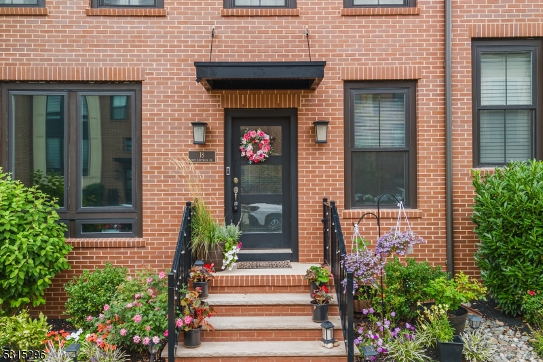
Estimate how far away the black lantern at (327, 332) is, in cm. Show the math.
Endpoints: (327, 320), (328, 343)
Physical span ≈ 24.5 cm
Span in pixels = √((328 - 327)² + (343 - 320)²) = 23 px
Focal length ≈ 430 px
Distance from the camera = focal length × physical span / span in pixels = 430 × 24.5 / 23 = 458.0 cm
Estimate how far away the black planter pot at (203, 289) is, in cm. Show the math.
Endpoints: (201, 281), (201, 299)
Physical span ≈ 20.7 cm
Span in pixels = 299 - 281 = 18 px
Distance from the camera = focal length × physical span / span in pixels = 430 × 20.7 / 18 = 494.5 cm
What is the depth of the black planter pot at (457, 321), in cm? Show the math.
Endpoints: (461, 306), (454, 334)
Physical span ≈ 33.3 cm
Span in pixels = √((461 - 454)² + (334 - 306)²) = 29 px
Distance from the camera = focal length × physical span / span in pixels = 430 × 33.3 / 29 = 493.8 cm
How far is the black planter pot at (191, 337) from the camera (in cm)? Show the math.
Endpoints: (192, 328), (192, 348)
Physical span ≈ 20.5 cm
Span in pixels = 348 - 328 = 20 px
Distance from the camera = focal length × physical span / span in pixels = 430 × 20.5 / 20 = 440.8 cm
